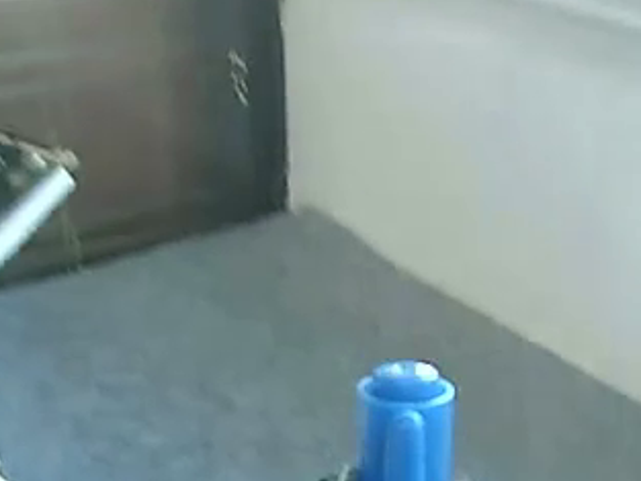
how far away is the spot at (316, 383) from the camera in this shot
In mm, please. Approx. 617 mm
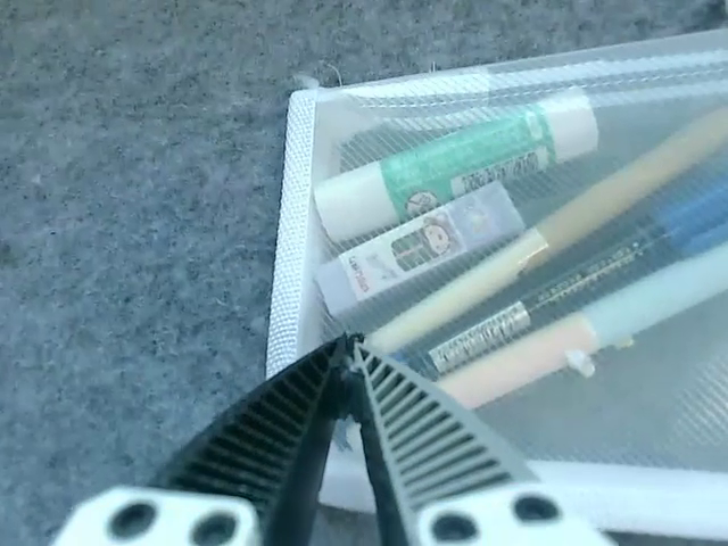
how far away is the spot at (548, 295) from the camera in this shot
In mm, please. Approx. 141 mm
